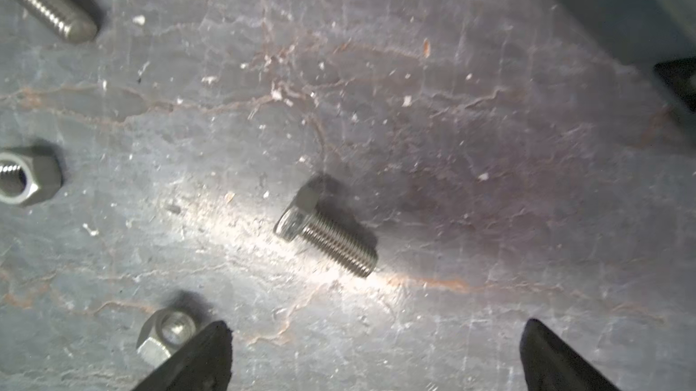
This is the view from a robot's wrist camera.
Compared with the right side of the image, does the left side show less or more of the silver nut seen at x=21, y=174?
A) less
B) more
B)
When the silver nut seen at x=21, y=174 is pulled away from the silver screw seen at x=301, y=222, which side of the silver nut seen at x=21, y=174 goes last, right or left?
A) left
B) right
B)
